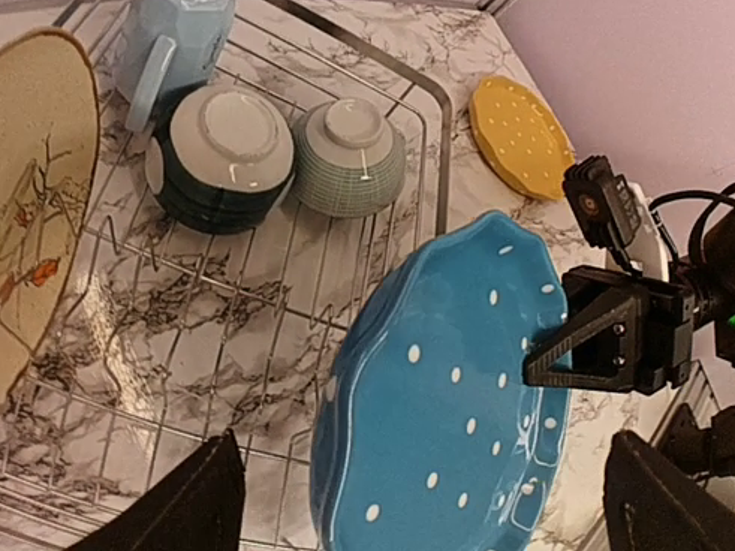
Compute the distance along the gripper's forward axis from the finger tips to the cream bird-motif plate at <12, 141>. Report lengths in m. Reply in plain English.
Counting only the direction the gripper points, the cream bird-motif plate at <12, 141> is ahead of the jaw tips by 0.125 m.
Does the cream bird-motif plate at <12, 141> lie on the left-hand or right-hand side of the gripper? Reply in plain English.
To center on the cream bird-motif plate at <12, 141>, the arm must translate left.
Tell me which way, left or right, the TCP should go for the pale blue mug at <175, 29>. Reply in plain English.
To bring the tool in line with the pale blue mug at <175, 29>, nudge it left.
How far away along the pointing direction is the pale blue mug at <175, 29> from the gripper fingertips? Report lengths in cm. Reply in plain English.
Moving straight along its axis, the tool tip reaches the level of the pale blue mug at <175, 29> after 25.1 cm.
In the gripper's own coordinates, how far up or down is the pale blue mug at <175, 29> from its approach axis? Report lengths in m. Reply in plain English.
The up/down offset of the pale blue mug at <175, 29> from the tool axis, in the gripper's own frame, is 0.069 m up.
